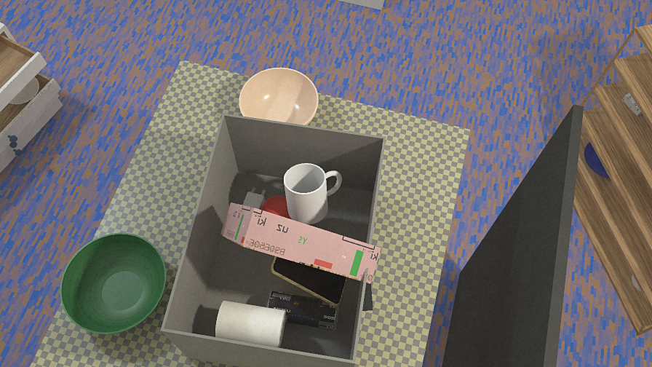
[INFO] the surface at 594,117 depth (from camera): 208.7 centimeters
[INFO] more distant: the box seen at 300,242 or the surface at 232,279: The surface at 232,279
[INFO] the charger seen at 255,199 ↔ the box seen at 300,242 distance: 32.7 centimeters
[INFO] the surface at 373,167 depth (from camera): 117.0 centimeters
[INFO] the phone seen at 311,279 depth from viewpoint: 109.4 centimeters
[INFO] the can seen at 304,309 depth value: 109.4 centimeters
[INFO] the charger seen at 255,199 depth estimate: 122.3 centimeters
